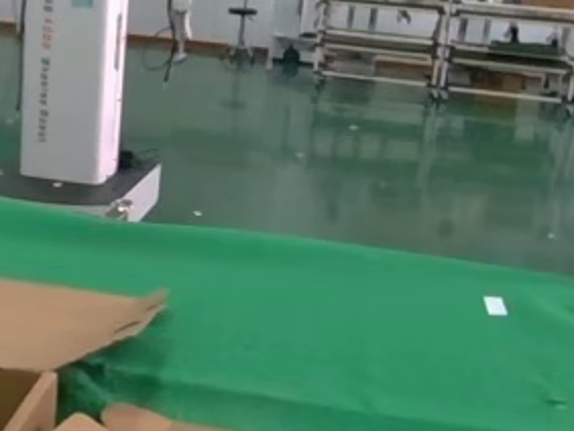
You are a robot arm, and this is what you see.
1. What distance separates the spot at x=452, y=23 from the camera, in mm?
About 5884 millimeters
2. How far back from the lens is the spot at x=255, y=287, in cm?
About 70.9 centimeters
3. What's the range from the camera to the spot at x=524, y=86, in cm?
About 599.4 centimeters
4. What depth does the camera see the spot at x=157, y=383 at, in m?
About 0.540 meters
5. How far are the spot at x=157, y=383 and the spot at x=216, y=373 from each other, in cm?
About 4.6 centimeters
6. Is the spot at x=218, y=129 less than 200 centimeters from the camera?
No
